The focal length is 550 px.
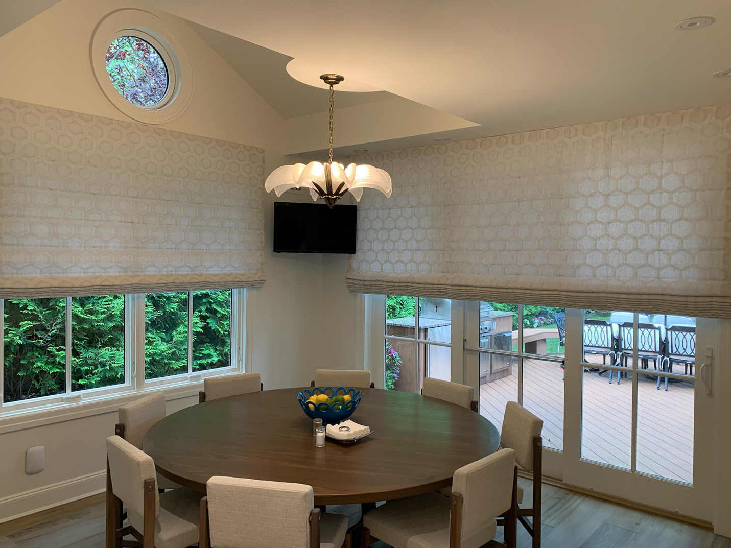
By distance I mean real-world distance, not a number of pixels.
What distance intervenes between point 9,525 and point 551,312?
3.90 meters

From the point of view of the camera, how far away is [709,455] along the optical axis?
347 cm

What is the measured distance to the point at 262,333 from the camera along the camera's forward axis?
5.02m

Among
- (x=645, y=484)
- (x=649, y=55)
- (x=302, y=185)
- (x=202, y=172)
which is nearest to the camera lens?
(x=649, y=55)

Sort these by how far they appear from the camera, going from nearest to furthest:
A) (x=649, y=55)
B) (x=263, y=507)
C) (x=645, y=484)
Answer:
1. (x=263, y=507)
2. (x=649, y=55)
3. (x=645, y=484)

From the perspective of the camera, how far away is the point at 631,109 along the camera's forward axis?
338 cm

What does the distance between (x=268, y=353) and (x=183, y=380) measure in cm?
84

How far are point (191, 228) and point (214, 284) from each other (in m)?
0.49

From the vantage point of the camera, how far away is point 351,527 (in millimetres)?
3288

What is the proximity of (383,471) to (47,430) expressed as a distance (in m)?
2.58

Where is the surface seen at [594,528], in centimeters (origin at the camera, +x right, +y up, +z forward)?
(142, -158, 341)

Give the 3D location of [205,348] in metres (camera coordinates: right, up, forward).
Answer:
(-1.37, -0.64, 4.71)

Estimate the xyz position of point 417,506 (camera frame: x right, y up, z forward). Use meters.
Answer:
(0.25, -1.11, 2.63)

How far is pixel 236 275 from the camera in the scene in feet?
15.4

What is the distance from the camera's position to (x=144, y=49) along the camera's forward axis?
160 inches

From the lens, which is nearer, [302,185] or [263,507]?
[263,507]

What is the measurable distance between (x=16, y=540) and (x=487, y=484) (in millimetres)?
2827

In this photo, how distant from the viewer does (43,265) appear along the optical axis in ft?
11.7

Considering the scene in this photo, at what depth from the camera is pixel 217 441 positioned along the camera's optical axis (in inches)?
107

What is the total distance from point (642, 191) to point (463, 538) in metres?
2.49

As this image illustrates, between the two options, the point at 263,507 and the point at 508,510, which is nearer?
the point at 263,507

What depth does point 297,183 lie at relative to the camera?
3092 mm

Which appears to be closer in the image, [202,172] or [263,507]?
[263,507]
